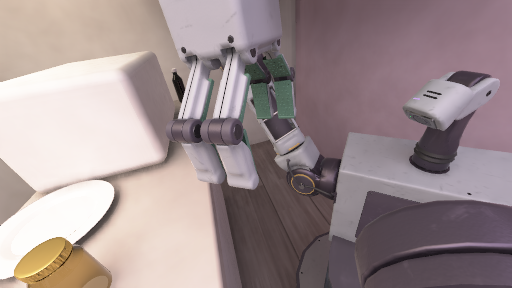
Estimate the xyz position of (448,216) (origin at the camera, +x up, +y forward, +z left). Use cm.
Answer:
(-2.5, 6.7, -6.7)

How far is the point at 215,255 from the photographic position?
383 millimetres

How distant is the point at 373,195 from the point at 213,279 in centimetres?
37.3

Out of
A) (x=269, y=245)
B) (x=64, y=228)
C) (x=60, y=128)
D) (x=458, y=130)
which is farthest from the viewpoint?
(x=269, y=245)

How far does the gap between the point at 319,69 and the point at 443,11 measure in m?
0.924

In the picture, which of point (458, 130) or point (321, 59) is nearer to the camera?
point (458, 130)

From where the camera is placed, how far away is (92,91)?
49.7cm

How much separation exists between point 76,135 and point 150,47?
1.386m

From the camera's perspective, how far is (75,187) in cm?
59.1

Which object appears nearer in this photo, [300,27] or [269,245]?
[269,245]

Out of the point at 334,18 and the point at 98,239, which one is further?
the point at 334,18

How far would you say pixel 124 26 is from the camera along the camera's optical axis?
4.899ft

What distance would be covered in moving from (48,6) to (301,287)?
92.80 inches

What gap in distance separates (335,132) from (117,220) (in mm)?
1614

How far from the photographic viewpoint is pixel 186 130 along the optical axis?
11.9cm

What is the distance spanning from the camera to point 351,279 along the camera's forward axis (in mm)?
468

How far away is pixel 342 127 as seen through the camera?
156.3cm

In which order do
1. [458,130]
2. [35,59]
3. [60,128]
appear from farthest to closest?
[35,59] > [60,128] > [458,130]

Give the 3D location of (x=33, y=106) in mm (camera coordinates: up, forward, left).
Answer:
(94, 477, 558)

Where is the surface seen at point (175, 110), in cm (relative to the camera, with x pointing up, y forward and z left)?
(19.5, 110.5, 46.8)

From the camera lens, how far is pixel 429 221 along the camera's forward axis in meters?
0.069

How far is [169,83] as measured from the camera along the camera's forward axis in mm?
1785

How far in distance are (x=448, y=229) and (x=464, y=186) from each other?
0.444m
